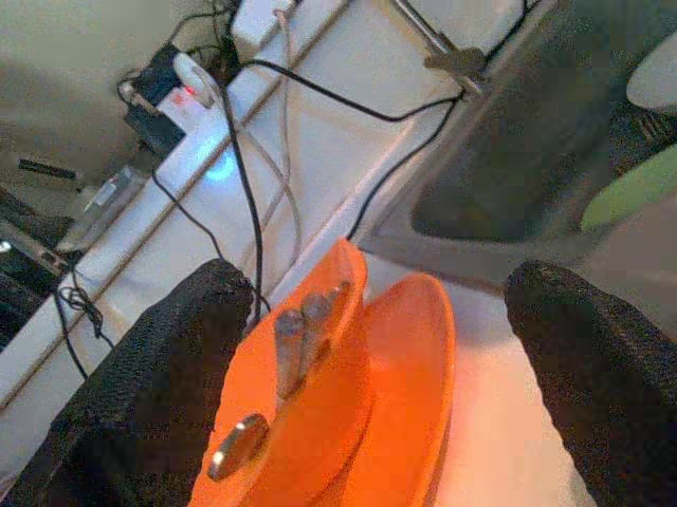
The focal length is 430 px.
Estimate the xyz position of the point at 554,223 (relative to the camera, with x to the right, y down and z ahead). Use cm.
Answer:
(24.6, -3.9, 49.0)

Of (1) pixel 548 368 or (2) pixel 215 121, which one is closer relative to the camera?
(1) pixel 548 368

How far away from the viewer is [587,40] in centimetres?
50.2

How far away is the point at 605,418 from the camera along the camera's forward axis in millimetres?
68

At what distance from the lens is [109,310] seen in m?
0.512

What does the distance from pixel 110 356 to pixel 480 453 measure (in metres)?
0.136

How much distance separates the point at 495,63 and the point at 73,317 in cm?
61.7

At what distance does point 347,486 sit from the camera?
19.7 cm

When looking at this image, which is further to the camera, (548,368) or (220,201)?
(220,201)

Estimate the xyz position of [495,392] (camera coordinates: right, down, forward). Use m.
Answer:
(0.060, 0.054, 0.168)

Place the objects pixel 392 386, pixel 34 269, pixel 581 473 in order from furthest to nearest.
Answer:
pixel 34 269 > pixel 392 386 > pixel 581 473

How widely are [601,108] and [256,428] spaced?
0.554m

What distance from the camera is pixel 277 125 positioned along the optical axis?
519mm

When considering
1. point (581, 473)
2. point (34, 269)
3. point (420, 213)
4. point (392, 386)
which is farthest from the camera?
point (34, 269)

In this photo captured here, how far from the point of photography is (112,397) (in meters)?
0.060

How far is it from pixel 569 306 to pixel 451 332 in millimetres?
125

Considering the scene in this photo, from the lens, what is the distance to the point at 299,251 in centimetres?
55.2

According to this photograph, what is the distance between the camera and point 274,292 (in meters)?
0.541

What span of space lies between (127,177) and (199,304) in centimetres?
43.7

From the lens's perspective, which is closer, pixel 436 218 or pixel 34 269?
pixel 436 218

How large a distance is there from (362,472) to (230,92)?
444 millimetres

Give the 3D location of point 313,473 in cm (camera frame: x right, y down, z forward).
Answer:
(-1.3, 9.7, 18.9)

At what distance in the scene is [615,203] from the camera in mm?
419
